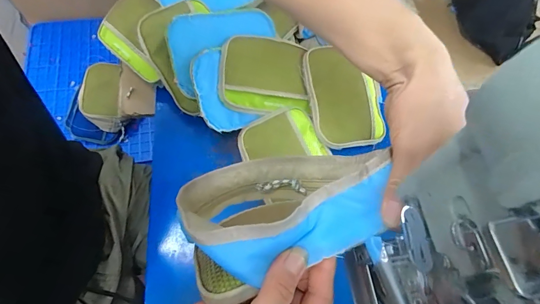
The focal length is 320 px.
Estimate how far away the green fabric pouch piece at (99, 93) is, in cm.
87.2
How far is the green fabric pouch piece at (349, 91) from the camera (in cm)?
56.7
